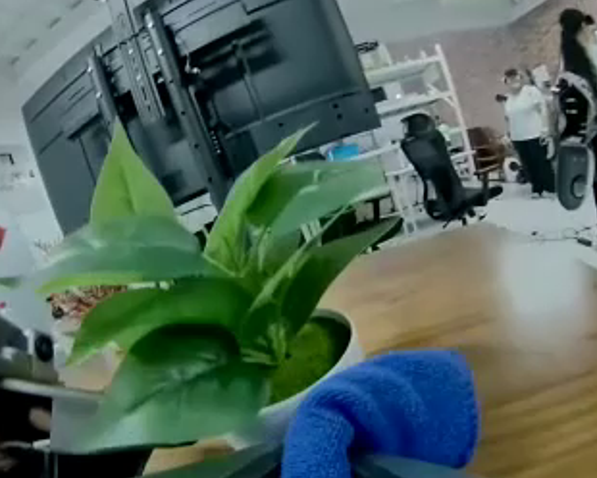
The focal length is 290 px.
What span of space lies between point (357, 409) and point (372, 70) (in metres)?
3.830

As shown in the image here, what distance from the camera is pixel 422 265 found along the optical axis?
0.402 metres

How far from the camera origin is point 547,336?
0.550 feet

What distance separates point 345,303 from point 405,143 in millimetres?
2134

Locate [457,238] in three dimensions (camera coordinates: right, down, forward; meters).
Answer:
(0.270, -0.010, 0.463)

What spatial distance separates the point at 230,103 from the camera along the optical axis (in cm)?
80.5

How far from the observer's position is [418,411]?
85 mm

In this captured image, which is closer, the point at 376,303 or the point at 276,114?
the point at 376,303

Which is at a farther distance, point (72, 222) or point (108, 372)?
point (72, 222)

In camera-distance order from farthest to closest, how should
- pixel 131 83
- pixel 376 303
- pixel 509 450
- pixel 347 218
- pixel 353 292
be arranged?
pixel 347 218 > pixel 131 83 > pixel 353 292 > pixel 376 303 > pixel 509 450

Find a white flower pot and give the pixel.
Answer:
[316, 338]

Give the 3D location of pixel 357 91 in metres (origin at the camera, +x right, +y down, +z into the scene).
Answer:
(0.148, -0.396, 0.758)

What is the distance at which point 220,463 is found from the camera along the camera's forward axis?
2.80 inches

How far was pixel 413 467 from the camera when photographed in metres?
0.066

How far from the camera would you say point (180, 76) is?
70.0cm

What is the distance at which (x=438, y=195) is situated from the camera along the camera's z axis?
207.8 cm

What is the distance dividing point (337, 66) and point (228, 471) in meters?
0.882

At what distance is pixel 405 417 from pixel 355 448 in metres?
0.021
